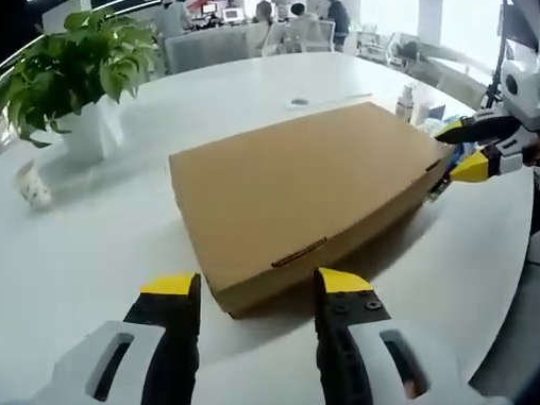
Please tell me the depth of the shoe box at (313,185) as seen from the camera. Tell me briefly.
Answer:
The shoe box at (313,185) sits 0.179 meters from the camera.
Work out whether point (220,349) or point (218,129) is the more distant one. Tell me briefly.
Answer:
From the camera's viewpoint, the farther of point (220,349) and point (218,129) is point (218,129).
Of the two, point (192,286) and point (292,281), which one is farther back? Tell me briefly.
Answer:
Between point (192,286) and point (292,281), the more distant from the lens is point (292,281).
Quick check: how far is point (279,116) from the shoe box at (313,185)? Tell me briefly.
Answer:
The estimated distance from the shoe box at (313,185) to point (279,116) is 0.323 meters.
